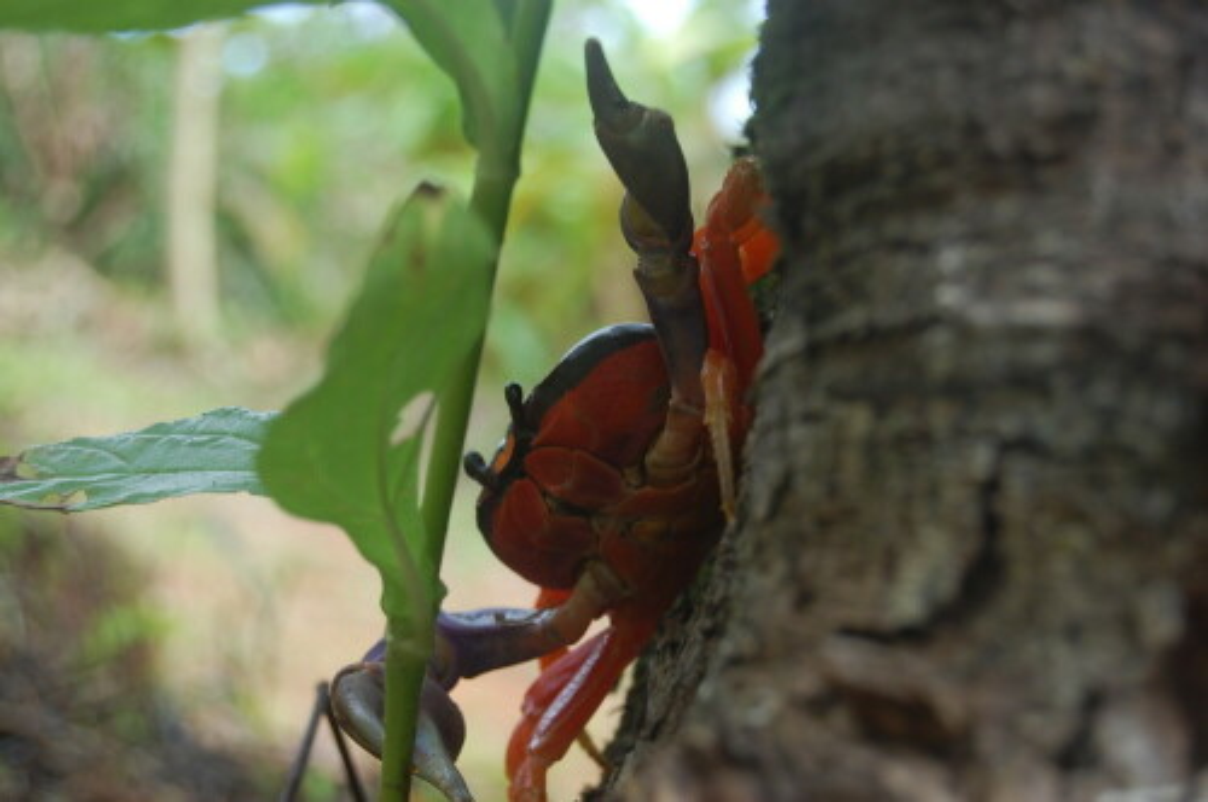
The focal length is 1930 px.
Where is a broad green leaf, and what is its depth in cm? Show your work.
Location: (385, 382)
Endpoints: (390, 609), (448, 199)
Size in pixels = sqrt((448 - 390)^2 + (609 - 199)^2) = 414 px
True size: about 5.5 cm
Depth = focal length * true size / size in pixels = 1930 * 5.5 / 414 = 25.6 cm
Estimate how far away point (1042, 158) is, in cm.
24.4
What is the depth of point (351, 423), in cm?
26.3
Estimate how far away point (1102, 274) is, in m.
0.24
